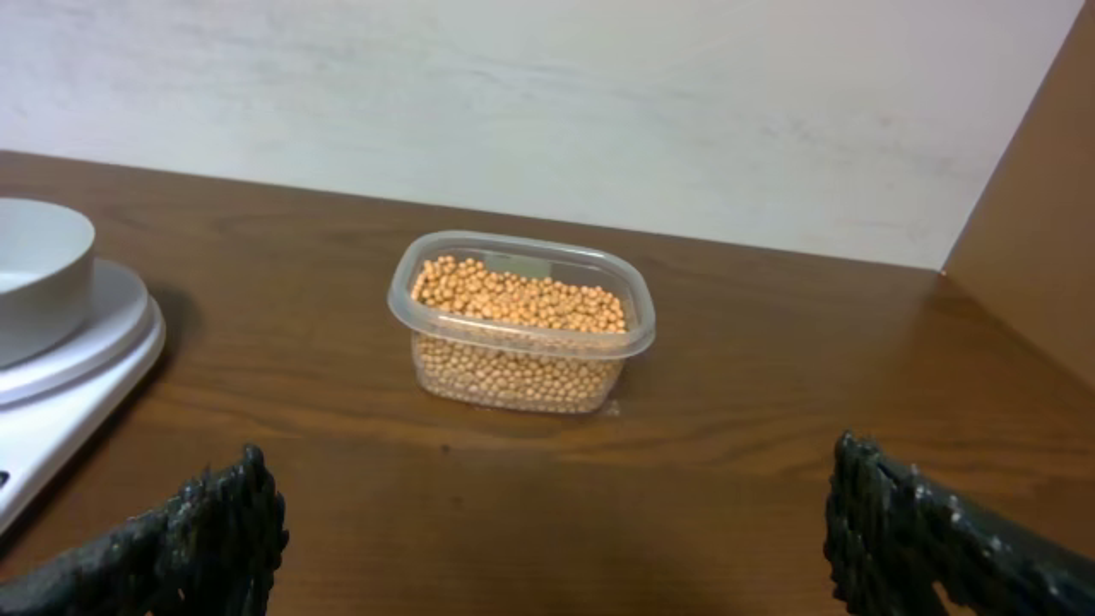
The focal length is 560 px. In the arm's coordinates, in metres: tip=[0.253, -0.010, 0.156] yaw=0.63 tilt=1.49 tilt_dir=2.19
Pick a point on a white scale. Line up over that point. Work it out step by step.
White scale: pixel (65, 385)
Where the gripper would land: below the picture
Offset right in the picture ~ -0.225 m
Offset up in the picture ~ 0.154 m
Picture right, in the arm's axes = (cos(yaw), sin(yaw)) = (cos(0.63), sin(0.63)) = (0.808, 0.589)
Picture up, in the arm's axes = (-sin(yaw), cos(yaw)) = (-0.589, 0.808)
Move = offset right * picture right + offset up * picture up = -0.225 * (0.808, 0.589) + 0.154 * (-0.589, 0.808) = (-0.273, -0.008) m
New position = tip + move = (0.253, -0.010) + (-0.273, -0.008) = (-0.020, -0.018) m
Distance to move = sqrt((-0.273)**2 + (-0.008)**2) = 0.273 m
Lined up before the move (within 0.02 m)? 0.273 >= 0.02, so no
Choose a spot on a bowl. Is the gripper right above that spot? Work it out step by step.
Bowl: pixel (47, 233)
Where the gripper would land: below the picture
Offset right in the picture ~ -0.270 m
Offset up in the picture ~ 0.220 m
Picture right, in the arm's axes = (cos(yaw), sin(yaw)) = (cos(0.63), sin(0.63)) = (0.808, 0.589)
Picture up, in the arm's axes = (-sin(yaw), cos(yaw)) = (-0.589, 0.808)
Move = offset right * picture right + offset up * picture up = -0.270 * (0.808, 0.589) + 0.220 * (-0.589, 0.808) = (-0.348, 0.019) m
New position = tip + move = (0.253, -0.010) + (-0.348, 0.019) = (-0.095, 0.009) m
Distance to move = sqrt((-0.348)**2 + 0.019**2) = 0.349 m
Lined up (within 0.02 m)? 0.349 >= 0.02, so no
